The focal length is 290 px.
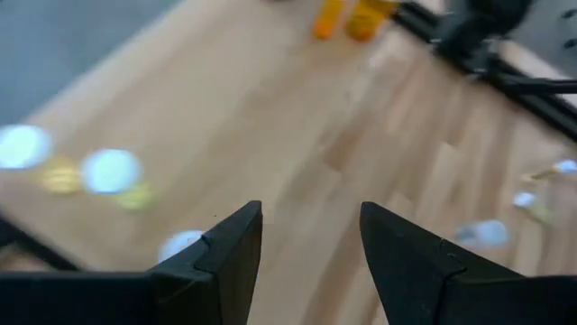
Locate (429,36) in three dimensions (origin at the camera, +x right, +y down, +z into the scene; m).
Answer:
(0.289, -0.267, 0.602)

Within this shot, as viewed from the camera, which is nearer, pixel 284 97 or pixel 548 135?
pixel 284 97

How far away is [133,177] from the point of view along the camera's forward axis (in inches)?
6.57

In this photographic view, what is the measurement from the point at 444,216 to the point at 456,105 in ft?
0.774

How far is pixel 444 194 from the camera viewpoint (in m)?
0.475

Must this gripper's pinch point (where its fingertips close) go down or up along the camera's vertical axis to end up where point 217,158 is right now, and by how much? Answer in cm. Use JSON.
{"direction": "up", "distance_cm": 2.5}

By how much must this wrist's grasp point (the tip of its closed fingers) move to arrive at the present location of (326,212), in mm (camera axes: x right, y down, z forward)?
(41, 48, 303)

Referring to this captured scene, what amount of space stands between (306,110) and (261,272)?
20.6cm

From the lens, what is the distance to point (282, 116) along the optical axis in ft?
0.921

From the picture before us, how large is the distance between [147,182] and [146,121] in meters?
0.055

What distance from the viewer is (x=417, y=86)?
556mm

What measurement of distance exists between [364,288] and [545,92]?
1.757 ft

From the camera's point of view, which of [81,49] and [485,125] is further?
[81,49]

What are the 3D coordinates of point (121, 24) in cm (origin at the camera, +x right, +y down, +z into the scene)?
(-72.8, -60.3, 124.4)

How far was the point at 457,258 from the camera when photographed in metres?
0.065

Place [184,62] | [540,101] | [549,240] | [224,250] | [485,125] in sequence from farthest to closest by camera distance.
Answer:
[540,101] → [485,125] → [549,240] → [184,62] → [224,250]

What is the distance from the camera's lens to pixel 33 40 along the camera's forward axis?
1186 mm

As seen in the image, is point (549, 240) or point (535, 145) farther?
point (535, 145)

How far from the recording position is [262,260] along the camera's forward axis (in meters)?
0.366

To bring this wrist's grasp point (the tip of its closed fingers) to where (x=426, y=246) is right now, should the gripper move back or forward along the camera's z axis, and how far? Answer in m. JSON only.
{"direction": "back", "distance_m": 0.039}

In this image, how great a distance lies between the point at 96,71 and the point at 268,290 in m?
0.291

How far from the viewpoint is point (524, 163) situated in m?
0.547

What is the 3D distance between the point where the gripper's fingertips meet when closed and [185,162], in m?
0.164

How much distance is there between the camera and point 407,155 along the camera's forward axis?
487 millimetres

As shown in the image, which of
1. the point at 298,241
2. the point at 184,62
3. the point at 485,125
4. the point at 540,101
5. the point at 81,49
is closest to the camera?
the point at 184,62

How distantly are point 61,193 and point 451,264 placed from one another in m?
0.247

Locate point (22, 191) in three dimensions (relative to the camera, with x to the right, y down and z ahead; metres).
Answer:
(-0.188, 0.019, 0.203)
